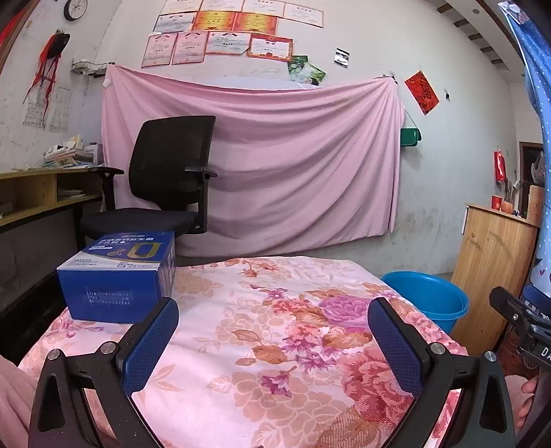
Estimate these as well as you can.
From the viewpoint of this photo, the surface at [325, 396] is 14.1 cm away.
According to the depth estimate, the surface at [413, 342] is 6.3 cm from the camera.
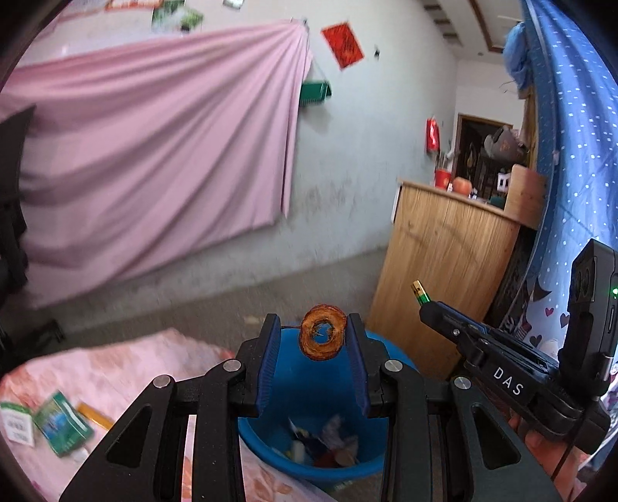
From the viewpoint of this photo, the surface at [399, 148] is 189.5 cm away.
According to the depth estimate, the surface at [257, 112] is 90.0 cm from the camera.
